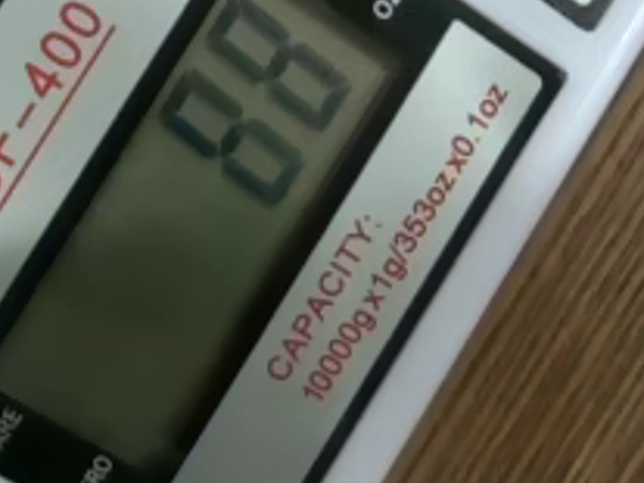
The point at (222, 306) has a depth from the camera of 4 inches.
The point at (241, 169) has a depth from the camera of 4 inches.
The point at (228, 48) has a depth from the camera of 4 inches.
The point at (231, 319) has a depth from the camera of 4 inches.
The point at (633, 306) has a depth from the camera of 5 inches.
The point at (306, 266) has a depth from the camera of 4 inches.
The estimated depth of the point at (521, 76) from the camera is 4 inches.
The segment joining the point at (222, 306) and the point at (228, 48) has a length of 1 inch.
